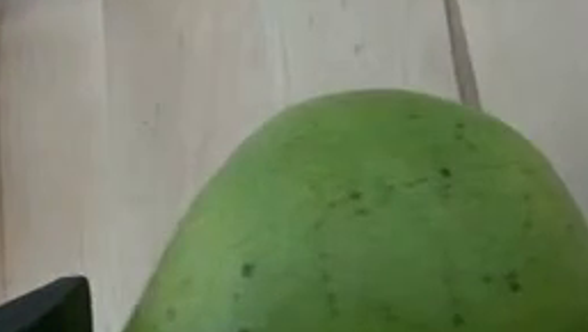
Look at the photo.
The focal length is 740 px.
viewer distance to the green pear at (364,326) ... 8 cm
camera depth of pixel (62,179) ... 18 cm
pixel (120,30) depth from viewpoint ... 19 cm
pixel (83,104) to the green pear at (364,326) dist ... 12 cm
